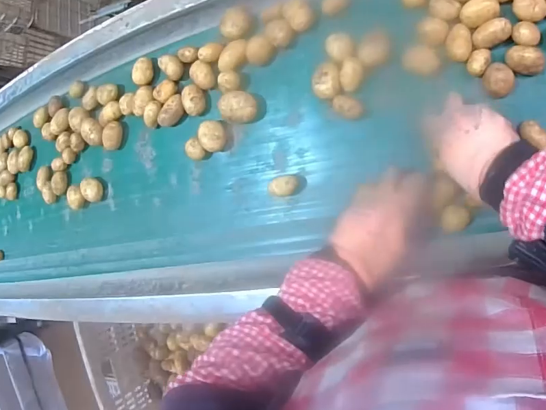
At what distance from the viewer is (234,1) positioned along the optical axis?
56.1 centimetres

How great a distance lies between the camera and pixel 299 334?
1.304ft

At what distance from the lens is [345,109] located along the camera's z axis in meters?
0.518

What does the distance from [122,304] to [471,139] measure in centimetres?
57.3

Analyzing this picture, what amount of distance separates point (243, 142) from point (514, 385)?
1.633 ft

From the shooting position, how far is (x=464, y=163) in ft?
1.190

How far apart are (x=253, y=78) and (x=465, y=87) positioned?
0.292 m

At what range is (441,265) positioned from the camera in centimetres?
50.1

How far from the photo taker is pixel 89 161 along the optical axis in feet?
2.406

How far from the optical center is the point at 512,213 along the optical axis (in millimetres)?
314

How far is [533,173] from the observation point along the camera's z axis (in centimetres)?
30.4

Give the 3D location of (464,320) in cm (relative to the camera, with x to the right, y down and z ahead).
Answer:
(12.5, 7.9, 25.5)

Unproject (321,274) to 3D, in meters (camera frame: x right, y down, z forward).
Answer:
(0.048, 0.069, 0.418)

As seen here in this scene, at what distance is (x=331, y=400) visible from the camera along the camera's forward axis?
23.8 centimetres

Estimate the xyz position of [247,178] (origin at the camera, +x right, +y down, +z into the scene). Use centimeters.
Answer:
(-3.7, -3.7, 61.3)

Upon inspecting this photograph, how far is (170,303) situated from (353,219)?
0.320 meters
